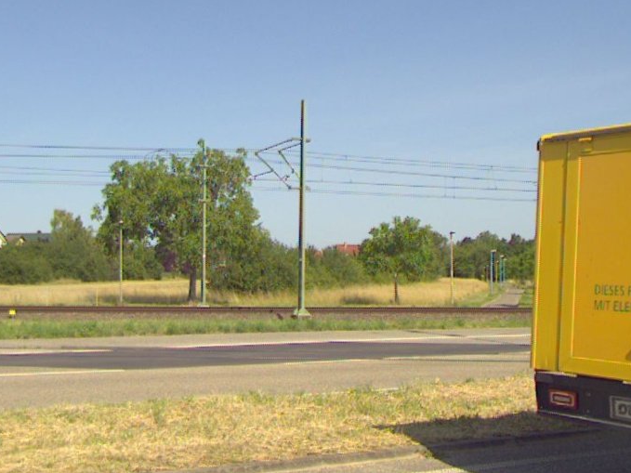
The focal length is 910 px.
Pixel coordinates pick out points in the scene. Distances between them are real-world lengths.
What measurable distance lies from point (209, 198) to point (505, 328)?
47774 millimetres

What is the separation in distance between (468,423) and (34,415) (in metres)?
4.73

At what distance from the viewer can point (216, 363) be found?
47.2ft

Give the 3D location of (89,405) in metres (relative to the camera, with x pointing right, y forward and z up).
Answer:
(-2.25, 8.85, -1.62)

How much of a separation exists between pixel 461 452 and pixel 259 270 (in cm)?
5558

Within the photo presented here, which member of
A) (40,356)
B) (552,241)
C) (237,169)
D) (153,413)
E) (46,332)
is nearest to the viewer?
(552,241)

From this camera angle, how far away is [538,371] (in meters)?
4.61

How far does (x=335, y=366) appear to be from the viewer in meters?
14.3

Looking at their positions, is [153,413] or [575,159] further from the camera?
[153,413]

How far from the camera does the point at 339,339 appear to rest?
1941 cm

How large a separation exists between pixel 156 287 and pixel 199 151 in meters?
10.9

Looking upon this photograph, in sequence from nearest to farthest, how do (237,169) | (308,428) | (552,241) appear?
1. (552,241)
2. (308,428)
3. (237,169)

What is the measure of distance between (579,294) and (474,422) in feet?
2.88

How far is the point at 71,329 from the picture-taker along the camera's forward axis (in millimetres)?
20395

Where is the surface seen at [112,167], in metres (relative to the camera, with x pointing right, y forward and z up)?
(-12.49, 55.34, 4.05)

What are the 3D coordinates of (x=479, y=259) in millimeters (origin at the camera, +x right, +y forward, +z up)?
(858, 4997, -119)

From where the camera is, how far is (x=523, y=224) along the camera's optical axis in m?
4.78

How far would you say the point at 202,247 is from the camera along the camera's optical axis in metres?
51.0

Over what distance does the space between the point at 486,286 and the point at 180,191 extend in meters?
51.4

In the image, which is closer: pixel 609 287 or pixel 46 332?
pixel 609 287

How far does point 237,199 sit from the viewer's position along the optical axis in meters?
51.9

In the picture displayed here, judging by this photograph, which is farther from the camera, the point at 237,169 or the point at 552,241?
the point at 237,169

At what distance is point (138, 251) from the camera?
52.8 meters
